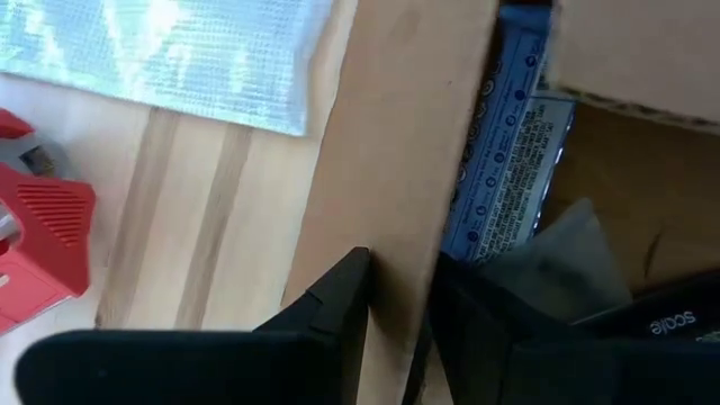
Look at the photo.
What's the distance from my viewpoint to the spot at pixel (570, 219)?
~156 mm.
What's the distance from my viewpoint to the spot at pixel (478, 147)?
~146 mm.
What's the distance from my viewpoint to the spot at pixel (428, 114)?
~97 mm.
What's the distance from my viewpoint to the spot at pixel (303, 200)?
~176 mm.
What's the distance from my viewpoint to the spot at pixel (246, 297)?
~180 mm.
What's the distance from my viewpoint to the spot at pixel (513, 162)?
~143 mm.
